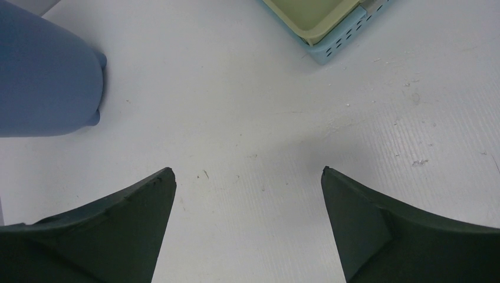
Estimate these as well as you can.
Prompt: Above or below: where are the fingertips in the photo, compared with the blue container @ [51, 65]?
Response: below

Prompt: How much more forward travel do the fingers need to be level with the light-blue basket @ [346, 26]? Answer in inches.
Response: roughly 7.1 in

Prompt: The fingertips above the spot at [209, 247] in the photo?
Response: yes

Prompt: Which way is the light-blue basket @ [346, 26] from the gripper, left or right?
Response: right

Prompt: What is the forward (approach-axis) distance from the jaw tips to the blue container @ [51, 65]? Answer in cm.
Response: roughly 25.0 cm

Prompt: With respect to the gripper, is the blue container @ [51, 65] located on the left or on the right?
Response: left

